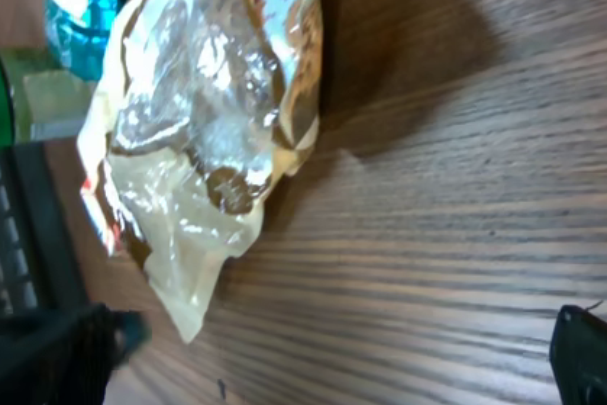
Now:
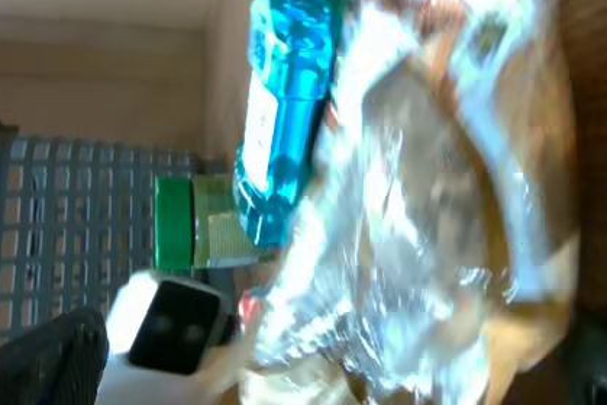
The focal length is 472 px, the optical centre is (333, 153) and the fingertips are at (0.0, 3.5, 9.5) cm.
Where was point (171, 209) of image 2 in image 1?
out of view
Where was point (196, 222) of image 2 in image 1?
[11, 91]
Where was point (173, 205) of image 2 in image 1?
out of view
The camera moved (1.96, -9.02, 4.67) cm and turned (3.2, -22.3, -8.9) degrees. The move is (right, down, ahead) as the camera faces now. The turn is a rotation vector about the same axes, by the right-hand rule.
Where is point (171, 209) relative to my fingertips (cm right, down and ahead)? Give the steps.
Same point in image 1: out of view, so can't triangulate
Depth ≈ 30.3 cm
Right of the camera = (x − centre x) × depth ÷ focal length = (171 − 333) × 30.3 ÷ 472 = -10.4 cm
Down from the camera = (y − centre y) × depth ÷ focal length = (209 − 153) × 30.3 ÷ 472 = 3.6 cm
From the fingertips = (right, down, depth) − fingertips = (-10.4, 3.6, 30.3) − (0.0, 3.5, 9.5) = (-10.4, 0.1, 20.8) cm
Between the fingers? no
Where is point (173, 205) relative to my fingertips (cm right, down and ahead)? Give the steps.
Same point in image 1: out of view, so can't triangulate
Depth ≈ 30.5 cm
Right of the camera = (x − centre x) × depth ÷ focal length = (173 − 333) × 30.5 ÷ 472 = -10.3 cm
Down from the camera = (y − centre y) × depth ÷ focal length = (205 − 153) × 30.5 ÷ 472 = 3.4 cm
From the fingertips = (right, down, depth) − fingertips = (-10.3, 3.4, 30.5) − (0.0, 3.5, 9.5) = (-10.3, -0.1, 21.0) cm
Between the fingers? no
